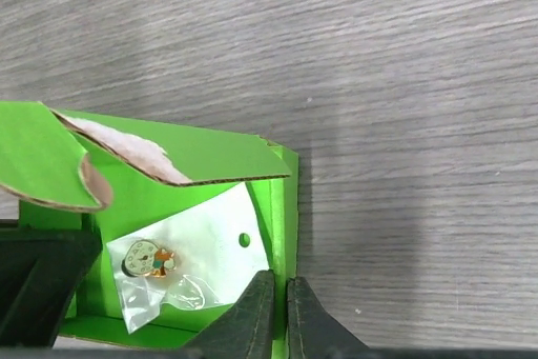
need width of the small packet
(Unit: millimeters)
Answer:
A grasp on the small packet requires a jaw opening of about 41 millimetres.
